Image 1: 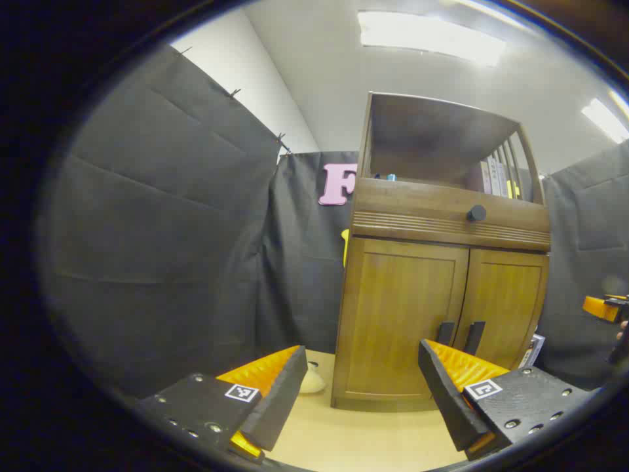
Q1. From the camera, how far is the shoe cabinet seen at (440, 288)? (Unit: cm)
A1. 38.4 centimeters

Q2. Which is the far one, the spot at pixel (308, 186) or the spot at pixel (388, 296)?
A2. the spot at pixel (308, 186)

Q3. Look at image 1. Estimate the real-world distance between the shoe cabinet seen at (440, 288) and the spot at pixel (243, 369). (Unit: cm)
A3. 43.0 centimeters

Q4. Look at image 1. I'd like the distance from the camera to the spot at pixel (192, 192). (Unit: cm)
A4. 87.6 centimeters

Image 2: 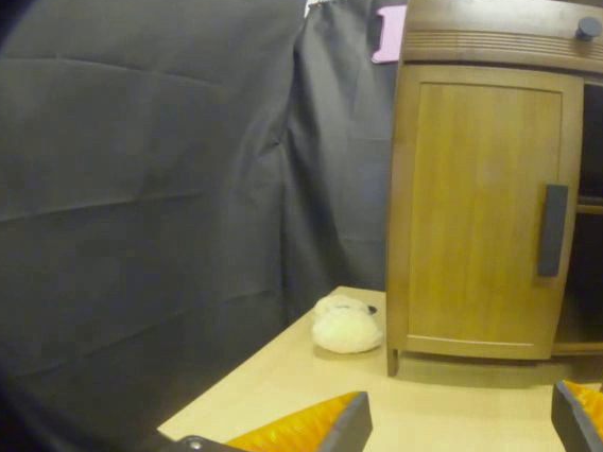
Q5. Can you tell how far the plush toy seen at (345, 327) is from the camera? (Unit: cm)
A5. 71.6 centimeters

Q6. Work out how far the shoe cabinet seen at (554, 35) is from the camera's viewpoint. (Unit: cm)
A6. 32.7 centimeters

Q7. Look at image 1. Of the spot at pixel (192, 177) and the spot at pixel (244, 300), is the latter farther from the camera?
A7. yes

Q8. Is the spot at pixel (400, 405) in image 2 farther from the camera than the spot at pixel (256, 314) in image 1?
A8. no

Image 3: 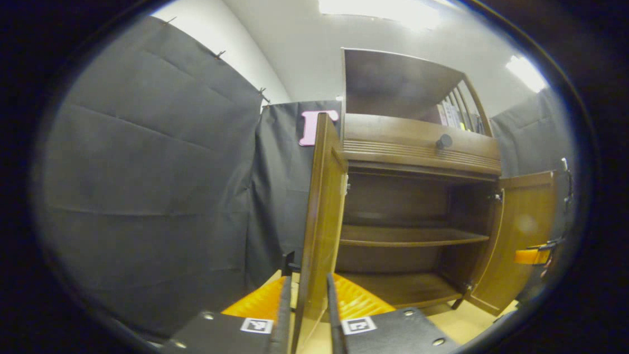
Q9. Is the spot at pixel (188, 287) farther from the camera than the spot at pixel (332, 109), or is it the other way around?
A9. the spot at pixel (332, 109)

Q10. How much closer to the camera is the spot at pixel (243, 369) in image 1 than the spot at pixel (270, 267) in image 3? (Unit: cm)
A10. 96.6 centimeters

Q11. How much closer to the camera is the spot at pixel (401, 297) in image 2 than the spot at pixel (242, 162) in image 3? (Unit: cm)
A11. 68.2 centimeters

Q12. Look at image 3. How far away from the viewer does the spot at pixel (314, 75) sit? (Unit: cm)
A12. 252.4 centimeters

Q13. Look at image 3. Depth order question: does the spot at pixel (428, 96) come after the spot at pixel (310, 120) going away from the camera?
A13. no

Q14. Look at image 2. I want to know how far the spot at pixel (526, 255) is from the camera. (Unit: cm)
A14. 41.0 centimeters

